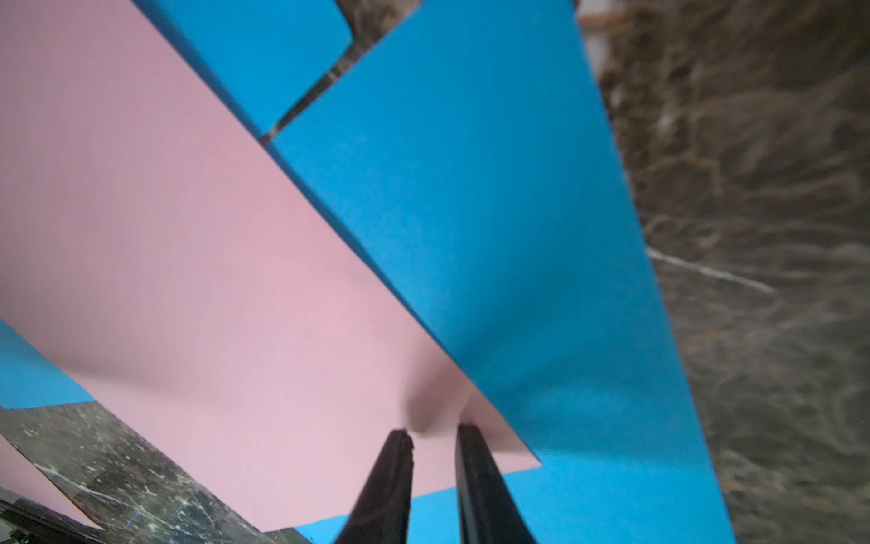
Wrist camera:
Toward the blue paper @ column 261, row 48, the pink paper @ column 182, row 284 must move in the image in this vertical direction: up.
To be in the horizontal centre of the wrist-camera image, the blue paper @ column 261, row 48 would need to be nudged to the right.
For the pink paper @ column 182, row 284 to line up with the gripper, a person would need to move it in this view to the right.
